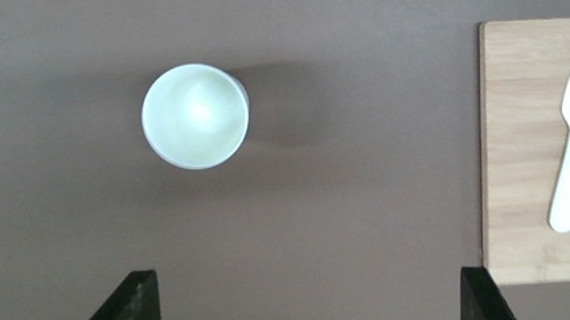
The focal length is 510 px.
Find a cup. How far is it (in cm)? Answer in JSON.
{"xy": [195, 118], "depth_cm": 43.7}
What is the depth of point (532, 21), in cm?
44.3
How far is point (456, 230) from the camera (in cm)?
46.9
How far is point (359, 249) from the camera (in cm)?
46.7
